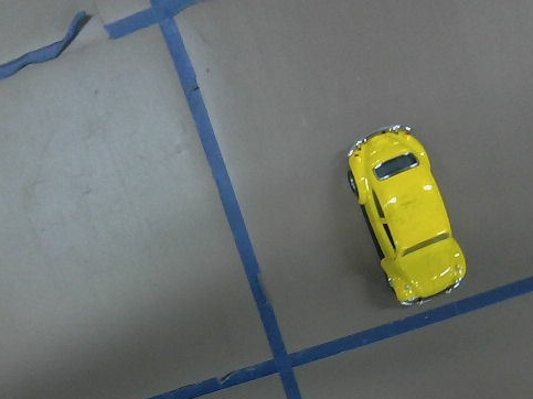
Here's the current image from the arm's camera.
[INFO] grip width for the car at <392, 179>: 4.6 cm
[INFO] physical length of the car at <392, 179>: 10.4 cm
